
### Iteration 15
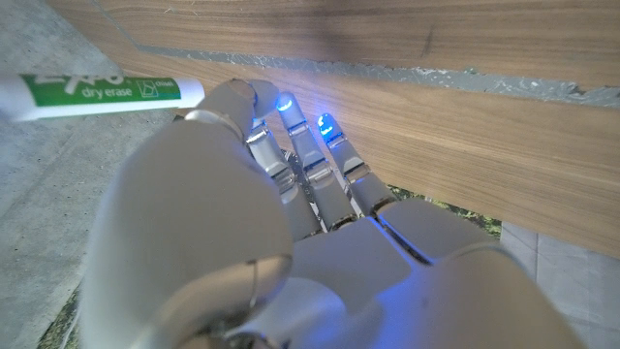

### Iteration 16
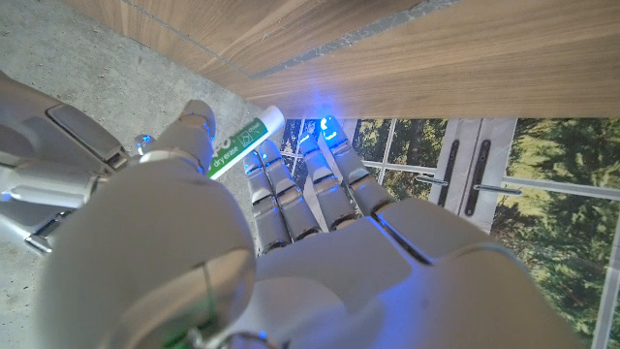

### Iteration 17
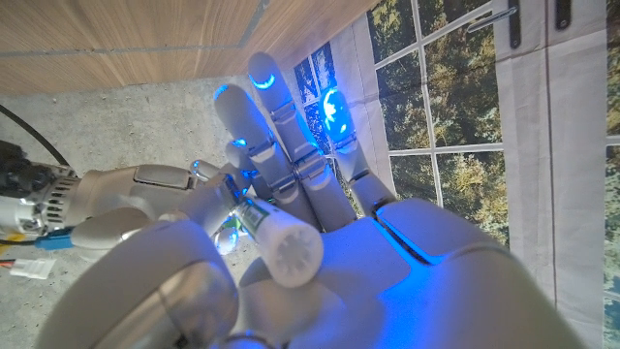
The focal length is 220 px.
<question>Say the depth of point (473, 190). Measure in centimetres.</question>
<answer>41.0 centimetres</answer>
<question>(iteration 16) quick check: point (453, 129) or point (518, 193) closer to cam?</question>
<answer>point (518, 193)</answer>
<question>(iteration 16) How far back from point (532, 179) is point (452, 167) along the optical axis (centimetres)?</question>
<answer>8.1 centimetres</answer>
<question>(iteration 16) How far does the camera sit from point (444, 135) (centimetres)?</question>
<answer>42.6 centimetres</answer>
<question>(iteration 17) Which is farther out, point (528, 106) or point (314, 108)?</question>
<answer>point (314, 108)</answer>
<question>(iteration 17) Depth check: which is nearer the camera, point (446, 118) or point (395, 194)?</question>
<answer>point (446, 118)</answer>
